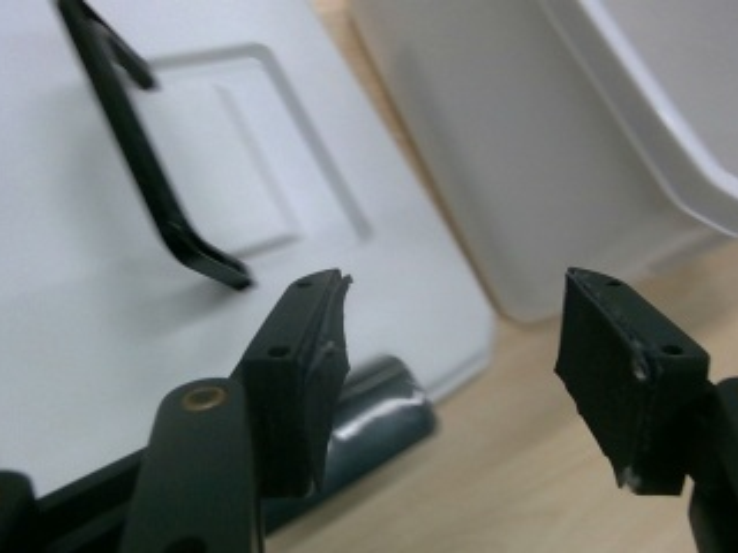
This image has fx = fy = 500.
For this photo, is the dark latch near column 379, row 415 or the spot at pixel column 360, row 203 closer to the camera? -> The dark latch near column 379, row 415.
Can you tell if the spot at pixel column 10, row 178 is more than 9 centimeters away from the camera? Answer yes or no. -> Yes.
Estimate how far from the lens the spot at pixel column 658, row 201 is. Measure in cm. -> 14.5 centimeters.
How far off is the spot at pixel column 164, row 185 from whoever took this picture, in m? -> 0.148 meters.
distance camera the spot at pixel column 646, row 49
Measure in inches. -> 11.5 inches.
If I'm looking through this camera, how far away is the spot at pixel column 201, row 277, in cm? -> 20.8 centimeters.
